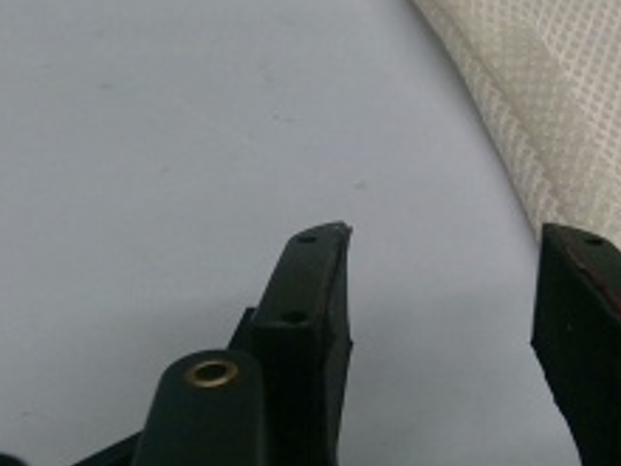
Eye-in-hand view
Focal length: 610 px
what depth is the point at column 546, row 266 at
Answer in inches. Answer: 3.6 in.
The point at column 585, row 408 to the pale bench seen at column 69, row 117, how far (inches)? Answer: 6.0 in.
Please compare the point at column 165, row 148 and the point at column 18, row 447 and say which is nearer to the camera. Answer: The point at column 18, row 447.
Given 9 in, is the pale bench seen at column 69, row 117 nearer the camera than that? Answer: Yes.
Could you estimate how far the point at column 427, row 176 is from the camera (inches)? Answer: 6.7 in.
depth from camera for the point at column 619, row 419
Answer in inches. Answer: 2.8 in.
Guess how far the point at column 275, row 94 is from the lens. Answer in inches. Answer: 7.3 in.
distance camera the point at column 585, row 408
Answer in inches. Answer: 3.1 in.
